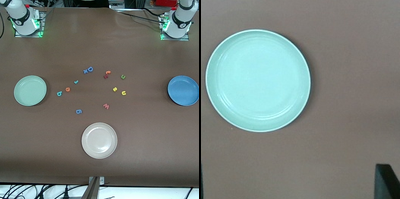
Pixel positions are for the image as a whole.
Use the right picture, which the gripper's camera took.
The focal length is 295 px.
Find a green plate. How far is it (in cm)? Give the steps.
Location: (259, 80)
Opposite edges: (205, 80), (311, 80)
Size in pixels = 311 - 205 = 106 px
Real size ≈ 20.0 cm
Distance from the camera = focal length * real size / size in pixels = 295 * 20.0 / 106 = 55.7 cm
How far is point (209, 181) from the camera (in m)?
0.627
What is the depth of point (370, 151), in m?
0.603
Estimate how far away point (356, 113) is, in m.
0.588
